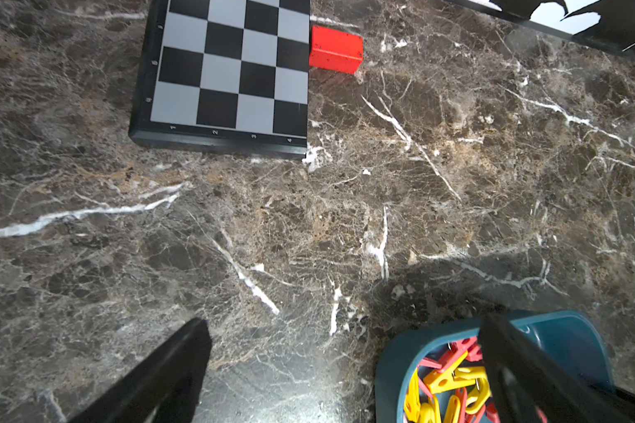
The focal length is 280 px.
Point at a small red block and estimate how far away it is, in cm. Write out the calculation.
Pixel: (335, 49)
Endpoints: (311, 45), (363, 55)
Apparent span = √((363 - 311)² + (55 - 45)²) = 53 px
Actual span ≈ 5.7 cm
Depth = focal length · actual span / apparent span = 280 · 5.7 / 53 = 30.1 cm
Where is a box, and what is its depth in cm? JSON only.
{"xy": [398, 350], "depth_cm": 24.6}
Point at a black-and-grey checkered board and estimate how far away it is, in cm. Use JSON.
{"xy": [231, 41], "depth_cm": 25.9}
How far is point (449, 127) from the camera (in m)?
0.364
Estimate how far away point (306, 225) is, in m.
0.275
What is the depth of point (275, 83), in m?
0.265
